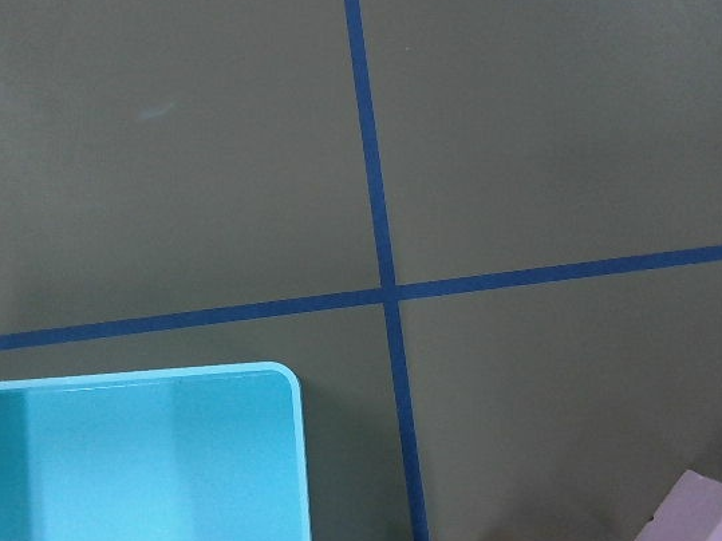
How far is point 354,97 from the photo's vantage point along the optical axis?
419 mm

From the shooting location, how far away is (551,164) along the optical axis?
0.42 metres

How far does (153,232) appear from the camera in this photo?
409mm

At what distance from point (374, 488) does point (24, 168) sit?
0.31 meters

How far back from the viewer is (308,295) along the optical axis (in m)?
0.41

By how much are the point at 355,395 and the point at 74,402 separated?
17.9 cm

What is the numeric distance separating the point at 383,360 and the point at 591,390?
0.14 metres

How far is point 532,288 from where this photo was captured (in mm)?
409

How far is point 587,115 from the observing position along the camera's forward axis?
42.0cm

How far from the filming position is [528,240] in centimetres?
41.2

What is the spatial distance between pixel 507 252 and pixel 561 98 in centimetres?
11.0

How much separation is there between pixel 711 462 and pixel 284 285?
297mm

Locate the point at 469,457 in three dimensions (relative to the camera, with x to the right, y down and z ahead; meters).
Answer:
(0.070, 0.120, 0.397)

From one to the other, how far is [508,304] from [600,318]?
0.06 meters

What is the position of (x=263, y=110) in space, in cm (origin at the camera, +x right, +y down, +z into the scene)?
(-6.5, -10.7, 41.8)

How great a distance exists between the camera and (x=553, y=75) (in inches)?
16.64

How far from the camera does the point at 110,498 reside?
37.9 centimetres

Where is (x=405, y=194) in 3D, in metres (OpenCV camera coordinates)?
(0.029, -0.050, 0.413)
